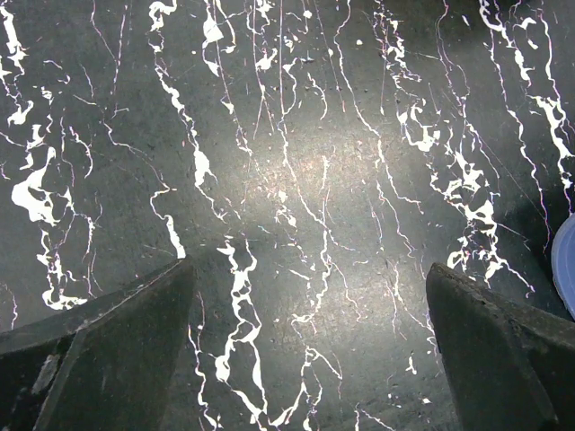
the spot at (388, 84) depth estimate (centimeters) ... 32.7
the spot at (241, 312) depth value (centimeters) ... 31.5
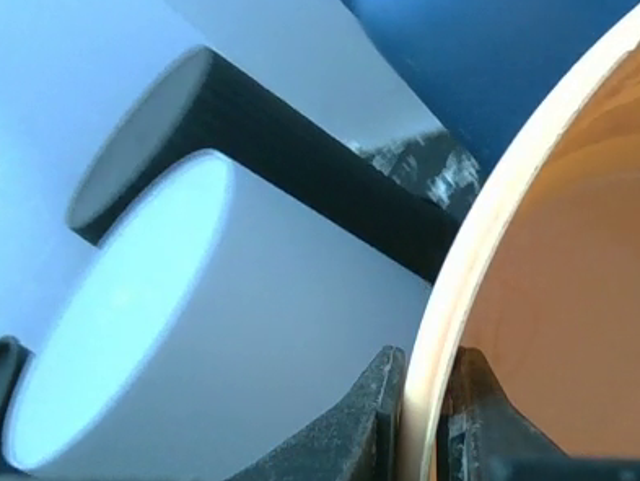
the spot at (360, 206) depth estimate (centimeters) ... 59.6
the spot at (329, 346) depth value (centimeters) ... 36.0
